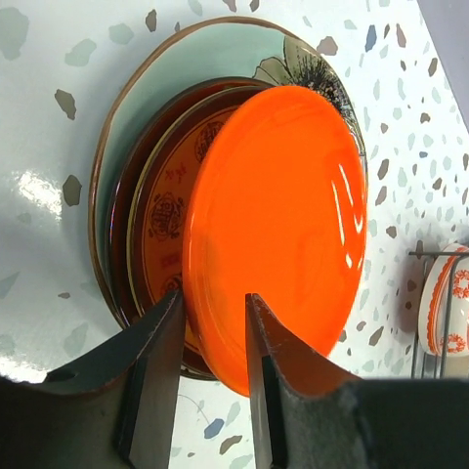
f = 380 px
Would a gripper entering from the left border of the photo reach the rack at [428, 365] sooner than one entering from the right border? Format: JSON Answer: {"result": "no"}
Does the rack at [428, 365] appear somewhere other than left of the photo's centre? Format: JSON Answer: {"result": "yes"}
